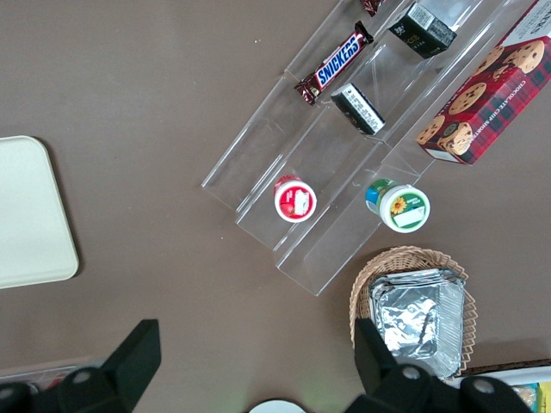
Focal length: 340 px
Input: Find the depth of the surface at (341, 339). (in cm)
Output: 67.8
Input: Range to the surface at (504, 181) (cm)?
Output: 62.5
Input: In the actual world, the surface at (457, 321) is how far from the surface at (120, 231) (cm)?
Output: 61.8
